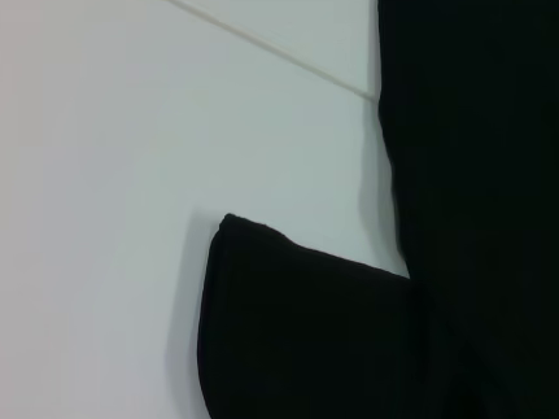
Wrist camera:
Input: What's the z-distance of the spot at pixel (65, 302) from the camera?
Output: 20.4 cm
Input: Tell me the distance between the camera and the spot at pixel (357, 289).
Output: 25.3 cm
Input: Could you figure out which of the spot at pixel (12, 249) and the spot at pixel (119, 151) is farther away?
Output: the spot at pixel (119, 151)
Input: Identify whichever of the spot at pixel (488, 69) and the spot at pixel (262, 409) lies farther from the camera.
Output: the spot at pixel (488, 69)
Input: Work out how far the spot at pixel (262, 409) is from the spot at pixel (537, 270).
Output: 14.4 cm
